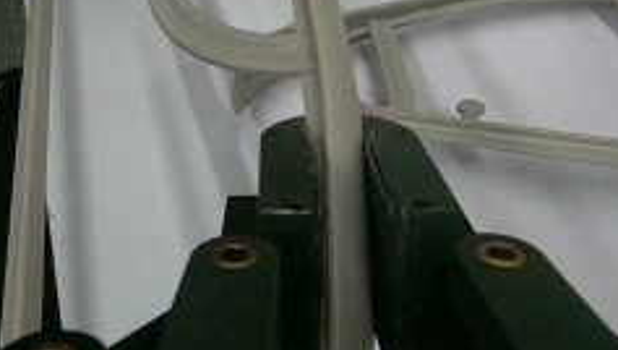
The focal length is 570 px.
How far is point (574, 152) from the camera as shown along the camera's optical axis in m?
0.20

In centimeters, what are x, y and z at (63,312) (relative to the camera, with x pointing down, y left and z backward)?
(5.0, 8.9, -20.7)

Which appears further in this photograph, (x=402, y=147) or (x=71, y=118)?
(x=71, y=118)

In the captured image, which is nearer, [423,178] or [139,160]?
[423,178]

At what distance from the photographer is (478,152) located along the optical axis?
0.22 m

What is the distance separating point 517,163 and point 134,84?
16.4cm

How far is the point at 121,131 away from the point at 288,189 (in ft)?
0.58

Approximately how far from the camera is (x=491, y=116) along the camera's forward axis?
230mm

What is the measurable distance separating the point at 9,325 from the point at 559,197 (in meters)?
0.20

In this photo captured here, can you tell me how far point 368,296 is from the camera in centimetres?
8.7

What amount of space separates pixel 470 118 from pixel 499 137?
0.02 m

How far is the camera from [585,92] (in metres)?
0.23

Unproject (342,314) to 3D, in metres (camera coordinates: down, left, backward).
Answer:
(0.020, -0.005, -0.085)

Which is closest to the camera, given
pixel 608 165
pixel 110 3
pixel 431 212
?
pixel 431 212

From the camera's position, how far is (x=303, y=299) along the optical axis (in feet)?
0.26

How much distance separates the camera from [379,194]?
8.5cm

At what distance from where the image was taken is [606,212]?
0.21 metres

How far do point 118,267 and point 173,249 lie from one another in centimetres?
2.1

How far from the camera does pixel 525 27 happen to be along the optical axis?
246 millimetres

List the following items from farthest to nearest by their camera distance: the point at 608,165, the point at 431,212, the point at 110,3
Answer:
the point at 110,3, the point at 608,165, the point at 431,212

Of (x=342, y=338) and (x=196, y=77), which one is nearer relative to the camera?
(x=342, y=338)

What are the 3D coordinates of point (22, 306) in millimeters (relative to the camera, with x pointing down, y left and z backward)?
(46, 100, -197)
